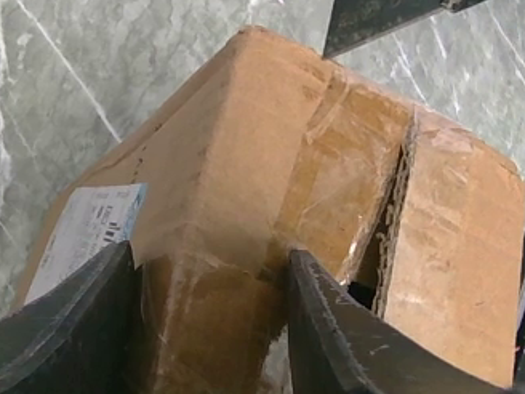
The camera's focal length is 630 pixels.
1. Without moving the gripper, would the box seen at (276, 151) need to be moved left to get in line with it?
Yep
2. Does pushing the gripper 4 cm ahead make its fingertips overshoot the box seen at (276, 151)?
Yep
